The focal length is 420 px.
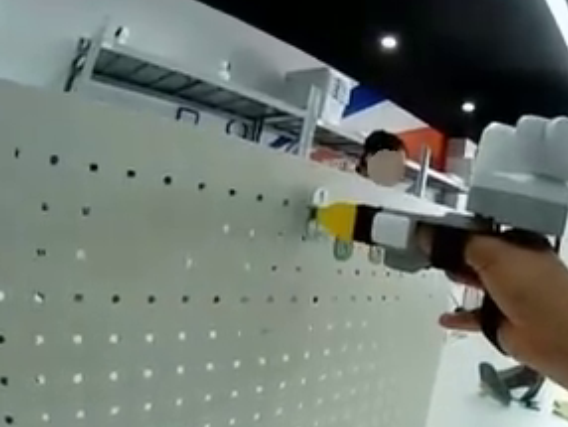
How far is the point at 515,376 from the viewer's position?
0.80 metres

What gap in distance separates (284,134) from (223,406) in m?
3.22

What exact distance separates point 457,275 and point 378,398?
0.26m

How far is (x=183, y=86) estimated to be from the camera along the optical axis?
8.265 ft

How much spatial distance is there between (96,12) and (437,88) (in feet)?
11.78

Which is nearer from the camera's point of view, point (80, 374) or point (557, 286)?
point (557, 286)

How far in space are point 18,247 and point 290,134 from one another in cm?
327.5

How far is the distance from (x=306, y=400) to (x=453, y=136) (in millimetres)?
5252

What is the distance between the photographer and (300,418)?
0.36m

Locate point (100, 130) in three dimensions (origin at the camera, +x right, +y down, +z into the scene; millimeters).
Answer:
(-113, -52, 235)

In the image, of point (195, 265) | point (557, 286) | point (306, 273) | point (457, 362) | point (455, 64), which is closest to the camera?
point (557, 286)

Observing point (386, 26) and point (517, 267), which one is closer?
point (517, 267)

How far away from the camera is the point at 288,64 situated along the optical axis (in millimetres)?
3467

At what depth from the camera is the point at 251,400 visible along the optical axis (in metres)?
0.33

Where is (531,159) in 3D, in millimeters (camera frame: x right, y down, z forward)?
(141, -35, 213)

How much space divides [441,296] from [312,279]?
251mm

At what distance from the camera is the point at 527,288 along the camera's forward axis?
20.3 cm

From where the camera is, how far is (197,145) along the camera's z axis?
279 millimetres

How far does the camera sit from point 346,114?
3.97m

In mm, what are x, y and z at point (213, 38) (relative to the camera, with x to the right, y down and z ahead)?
(-579, -1313, 2968)

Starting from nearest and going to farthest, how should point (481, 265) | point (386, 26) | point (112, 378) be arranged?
point (481, 265) < point (112, 378) < point (386, 26)

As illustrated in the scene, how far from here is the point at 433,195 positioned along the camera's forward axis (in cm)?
452.9

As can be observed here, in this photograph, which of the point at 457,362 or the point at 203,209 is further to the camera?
the point at 457,362
